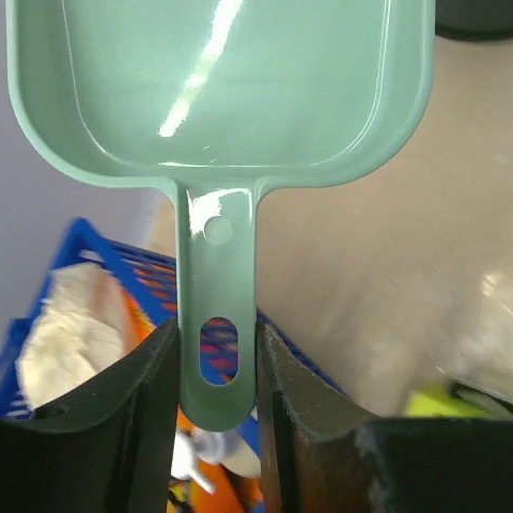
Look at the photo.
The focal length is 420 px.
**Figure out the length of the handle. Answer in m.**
roughly 0.082 m

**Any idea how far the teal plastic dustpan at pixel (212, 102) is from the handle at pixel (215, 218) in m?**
roughly 0.046 m

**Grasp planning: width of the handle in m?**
roughly 0.025 m

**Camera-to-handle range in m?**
roughly 0.138 m

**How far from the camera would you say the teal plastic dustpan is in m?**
roughly 0.152 m

